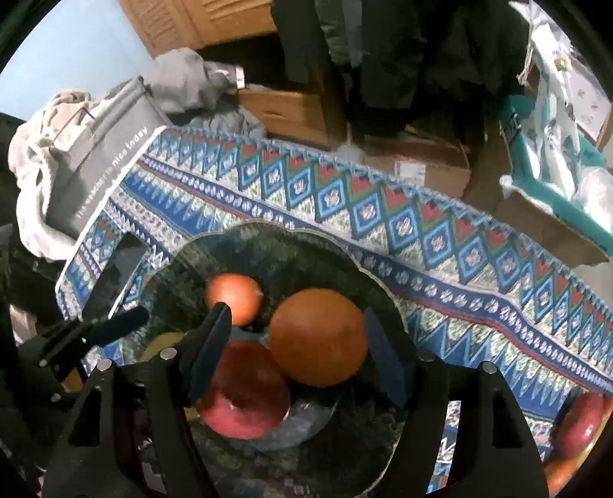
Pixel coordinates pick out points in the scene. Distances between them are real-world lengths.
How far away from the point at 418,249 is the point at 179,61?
735 mm

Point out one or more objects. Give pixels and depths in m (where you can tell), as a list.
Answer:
- red apple (245, 391): 0.121 m
- small orange fruit (233, 298): 0.177 m
- dark green patterned plate (307, 245)

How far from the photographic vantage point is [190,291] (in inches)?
9.13

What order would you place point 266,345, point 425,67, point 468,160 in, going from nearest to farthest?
1. point 266,345
2. point 425,67
3. point 468,160

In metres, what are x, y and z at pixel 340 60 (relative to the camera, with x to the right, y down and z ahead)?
(0.082, -0.353, 0.338)

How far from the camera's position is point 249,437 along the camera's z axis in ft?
0.378

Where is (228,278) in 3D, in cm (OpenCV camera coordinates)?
(-5.5, 2.4, 18.3)

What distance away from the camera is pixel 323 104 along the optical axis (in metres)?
0.565

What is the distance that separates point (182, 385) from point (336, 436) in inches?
5.64

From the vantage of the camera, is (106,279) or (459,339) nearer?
(459,339)

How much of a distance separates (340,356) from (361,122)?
0.643 metres

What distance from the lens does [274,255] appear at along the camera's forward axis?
22.4cm

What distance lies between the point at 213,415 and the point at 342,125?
2.527 feet

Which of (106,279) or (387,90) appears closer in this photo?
(106,279)

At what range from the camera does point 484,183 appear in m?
0.357

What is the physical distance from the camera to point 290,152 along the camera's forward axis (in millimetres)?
248

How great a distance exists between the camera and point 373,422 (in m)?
0.136

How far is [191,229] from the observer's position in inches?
10.50
